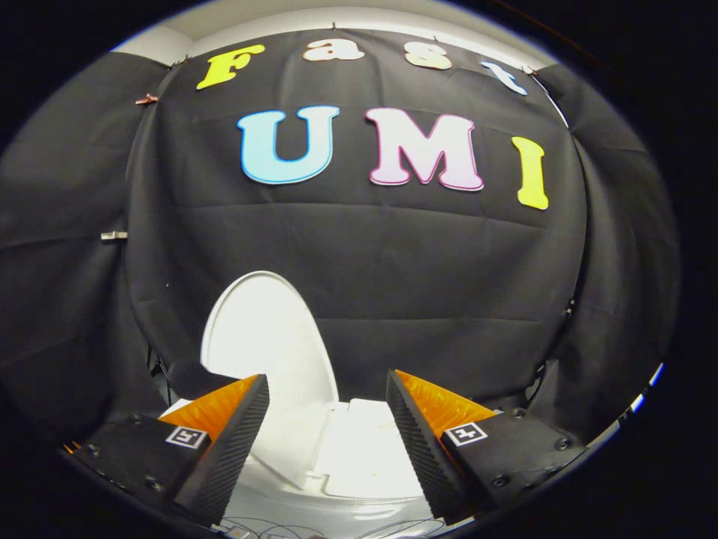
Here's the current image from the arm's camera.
[request] I need the actual distance from point column 295, row 209 to point column 367, row 193, not the on-screen one.
[reply] 0.228 m
[request] Tell me the distance between point column 250, row 103 and point column 229, row 159.
[reply] 0.276 m
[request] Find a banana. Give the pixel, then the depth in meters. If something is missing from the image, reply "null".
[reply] null
[request] What's the depth of the black cloth wall seen at column 406, row 262 in this frame? If something is missing from the image, reply "null".
[reply] 0.749 m
